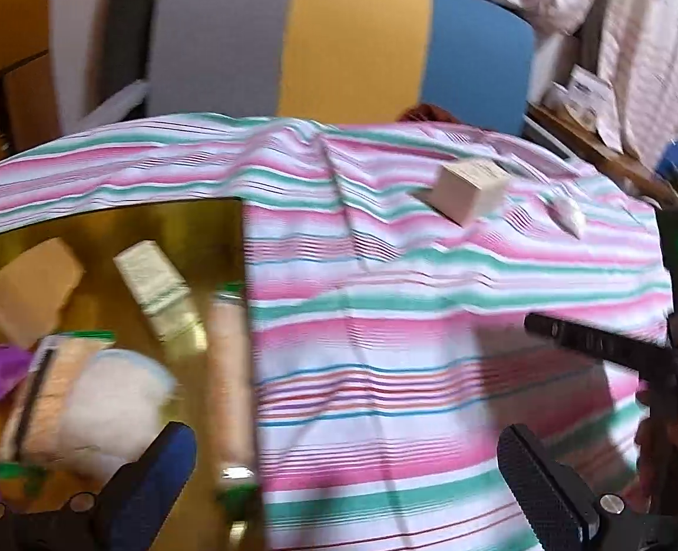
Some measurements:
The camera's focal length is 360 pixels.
> which of the surface at (373, 135) and the surface at (306, 407) does the camera see from farther away
A) the surface at (306, 407)
B) the surface at (373, 135)
B)
> What distance separates the surface at (163, 327) from the camera?
A) 813 mm
B) 1574 mm
C) 217 mm
D) 420 mm
C)
> Taking 300 mm as the threshold, is the surface at (136, 383) beyond it from the camera?
A) Yes
B) No
B)
> Between the surface at (373, 135) and the surface at (136, 383), how far is it?
A) 1649 mm
B) 439 mm
C) 851 mm
D) 226 mm
B)
> How far away from the viewer does the surface at (452, 60) sit?
A) 880 mm
B) 1314 mm
C) 590 mm
A)
> Checking: how far is the surface at (105, 437) from my camera right now?
A) 124 mm
B) 237 mm
A)
